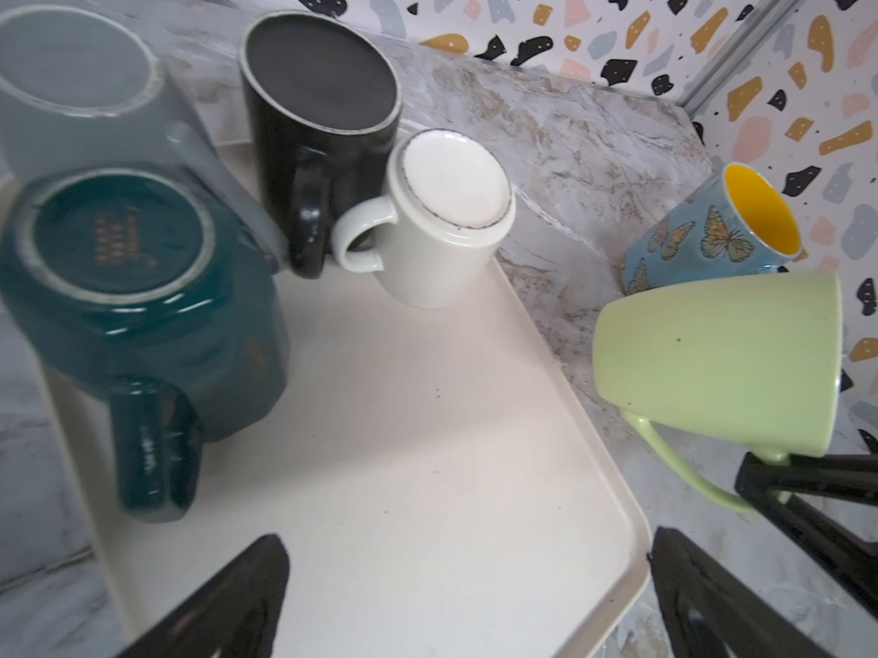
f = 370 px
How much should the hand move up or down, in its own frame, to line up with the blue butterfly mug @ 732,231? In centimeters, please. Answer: Up by 3.4 cm
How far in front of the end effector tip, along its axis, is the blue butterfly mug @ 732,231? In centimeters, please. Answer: Approximately 21.3 cm
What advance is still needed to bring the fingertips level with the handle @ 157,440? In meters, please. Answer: Approximately 0.041 m
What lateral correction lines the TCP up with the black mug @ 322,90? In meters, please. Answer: Left by 0.073 m
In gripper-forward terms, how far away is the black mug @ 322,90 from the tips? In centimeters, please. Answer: Approximately 15.1 cm
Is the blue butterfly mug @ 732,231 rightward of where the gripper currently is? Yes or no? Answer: Yes
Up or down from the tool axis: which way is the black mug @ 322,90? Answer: Up
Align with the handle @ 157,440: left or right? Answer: Left
